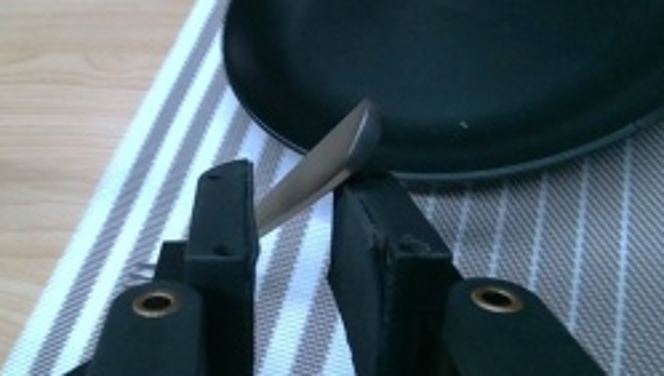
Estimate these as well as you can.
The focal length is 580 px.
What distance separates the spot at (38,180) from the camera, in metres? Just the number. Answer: 0.294
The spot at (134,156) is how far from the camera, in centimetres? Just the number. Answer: 28.5
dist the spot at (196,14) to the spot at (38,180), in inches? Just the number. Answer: 5.2
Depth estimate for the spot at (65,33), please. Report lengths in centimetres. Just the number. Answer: 36.0
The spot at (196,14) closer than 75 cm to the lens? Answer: Yes.
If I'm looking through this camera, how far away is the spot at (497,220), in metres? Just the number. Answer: 0.222
